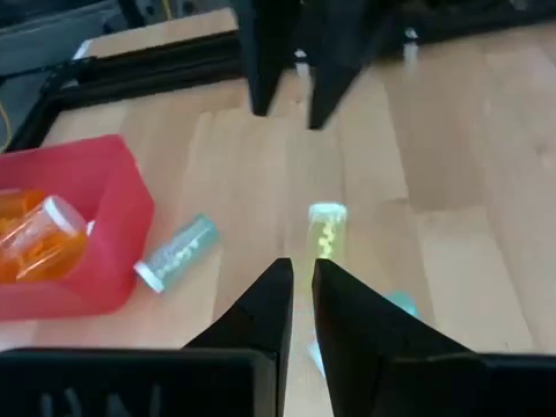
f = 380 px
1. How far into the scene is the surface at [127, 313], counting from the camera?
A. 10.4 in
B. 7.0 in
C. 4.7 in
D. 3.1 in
A.
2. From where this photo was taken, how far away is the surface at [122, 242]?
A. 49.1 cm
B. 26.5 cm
B.
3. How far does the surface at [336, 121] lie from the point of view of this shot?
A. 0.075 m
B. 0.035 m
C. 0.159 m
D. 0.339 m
D.
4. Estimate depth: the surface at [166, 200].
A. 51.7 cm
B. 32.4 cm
B.
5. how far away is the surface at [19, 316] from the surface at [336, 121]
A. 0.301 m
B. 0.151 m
A.
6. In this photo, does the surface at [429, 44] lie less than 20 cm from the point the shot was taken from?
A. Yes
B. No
B.
